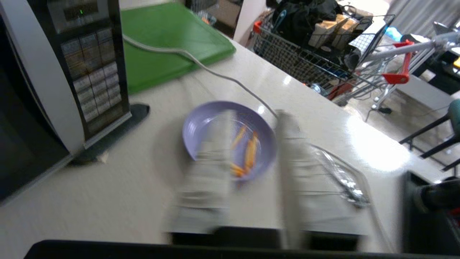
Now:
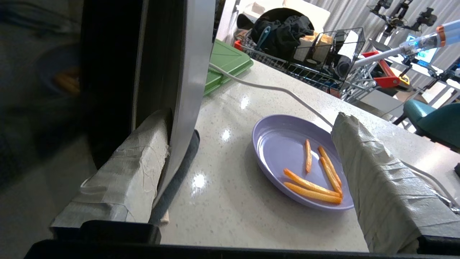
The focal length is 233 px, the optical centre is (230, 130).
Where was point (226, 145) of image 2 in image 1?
[172, 119]
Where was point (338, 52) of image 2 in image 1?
[350, 43]
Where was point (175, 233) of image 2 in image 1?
[103, 169]
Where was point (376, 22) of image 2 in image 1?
out of view
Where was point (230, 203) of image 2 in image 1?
[151, 160]
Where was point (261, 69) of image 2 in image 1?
[244, 57]
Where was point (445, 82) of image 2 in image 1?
out of view
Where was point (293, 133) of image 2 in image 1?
[237, 119]
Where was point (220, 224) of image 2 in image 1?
[135, 171]
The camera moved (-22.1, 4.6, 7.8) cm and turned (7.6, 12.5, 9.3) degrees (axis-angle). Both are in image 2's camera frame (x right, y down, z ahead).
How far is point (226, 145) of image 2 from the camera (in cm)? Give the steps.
Match in image 1: (172, 119)
Lens distortion: small
Corrected for the turn = (172, 119) rotated by (-7.6, -12.5, -9.3) degrees = (115, 165)
Parallax in x = 115 - 226 = -111 px
Pixels from centre = 115 - 230 = -115 px
Depth = (focal length · move right - pixels from centre · move ahead) / parallax = (233 · (-22.1) - (-115) · 7.8) / (-111) = (-5149.3 - (-897)) / (-111) = -4252.3 / (-111) = 38.3 cm
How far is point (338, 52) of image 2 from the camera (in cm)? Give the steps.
Match in image 1: (350, 43)
Lens distortion: small
Corrected for the turn = (350, 43) rotated by (-7.6, -12.5, -9.3) degrees = (277, 70)
Parallax in x = 277 - 338 = -61 px
Pixels from centre = 277 - 230 = 47 px
Depth = (focal length · move right - pixels from centre · move ahead) / parallax = (233 · (-22.1) - 47 · 7.8) / (-61) = (-5149.3 - 366.6) / (-61) = -5515.9 / (-61) = 90.4 cm
